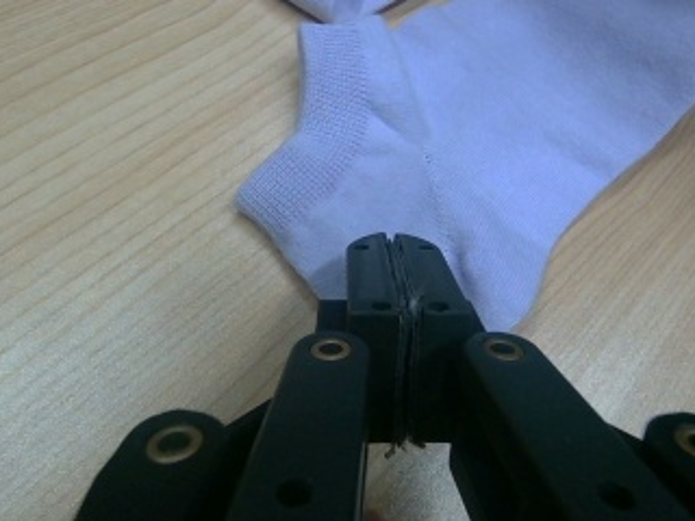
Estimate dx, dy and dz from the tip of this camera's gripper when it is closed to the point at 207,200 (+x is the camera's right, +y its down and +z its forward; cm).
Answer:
(-4.6, -2.3, 0.9)

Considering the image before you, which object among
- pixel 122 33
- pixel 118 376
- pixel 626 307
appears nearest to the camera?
pixel 118 376

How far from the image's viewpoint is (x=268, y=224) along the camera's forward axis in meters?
0.119

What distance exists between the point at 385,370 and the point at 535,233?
77 millimetres

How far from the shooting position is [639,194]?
140 mm

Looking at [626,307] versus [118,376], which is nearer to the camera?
[118,376]

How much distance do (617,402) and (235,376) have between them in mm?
90

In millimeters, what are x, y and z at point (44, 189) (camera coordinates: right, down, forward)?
(-77, -18, 119)

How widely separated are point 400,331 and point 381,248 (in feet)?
0.095

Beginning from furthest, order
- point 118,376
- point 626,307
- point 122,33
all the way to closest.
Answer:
1. point 122,33
2. point 626,307
3. point 118,376

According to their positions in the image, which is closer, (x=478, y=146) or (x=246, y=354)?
(x=246, y=354)

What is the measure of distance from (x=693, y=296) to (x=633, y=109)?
0.061 m

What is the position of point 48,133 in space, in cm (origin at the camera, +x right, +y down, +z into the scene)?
(-8.1, -3.4, 12.6)

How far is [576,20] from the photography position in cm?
15.6

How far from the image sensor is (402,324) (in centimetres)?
6.8

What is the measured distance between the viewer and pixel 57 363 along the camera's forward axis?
0.102 metres

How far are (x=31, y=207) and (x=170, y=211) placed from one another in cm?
3.4

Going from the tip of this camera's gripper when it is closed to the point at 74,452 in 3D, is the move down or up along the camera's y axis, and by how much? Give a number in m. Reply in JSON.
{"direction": "down", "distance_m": 0.032}

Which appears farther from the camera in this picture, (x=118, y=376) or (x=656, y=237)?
(x=656, y=237)

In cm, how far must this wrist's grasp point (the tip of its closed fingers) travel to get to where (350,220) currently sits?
1.9

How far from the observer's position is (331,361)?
61mm

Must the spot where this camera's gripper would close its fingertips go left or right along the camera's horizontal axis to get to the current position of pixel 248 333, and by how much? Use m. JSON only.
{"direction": "left", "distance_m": 0.032}

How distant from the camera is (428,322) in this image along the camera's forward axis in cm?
6.7

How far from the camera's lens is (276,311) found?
0.113 meters

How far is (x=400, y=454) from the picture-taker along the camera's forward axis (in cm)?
10.1

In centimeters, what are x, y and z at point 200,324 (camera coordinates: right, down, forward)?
(-3.4, 1.5, 10.9)

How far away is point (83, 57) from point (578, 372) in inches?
6.38
